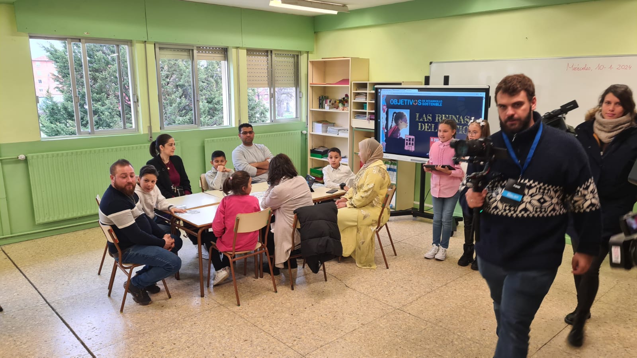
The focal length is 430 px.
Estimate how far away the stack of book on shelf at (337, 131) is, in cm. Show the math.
Endpoints: (327, 130), (347, 131)
Actual size: about 33.6 cm
Size in the image = sqrt((347 - 327)^2 + (131 - 130)^2) = 20 px
Depth = focal length * actual size / size in the image = 430 * 33.6 / 20 = 722.4 cm
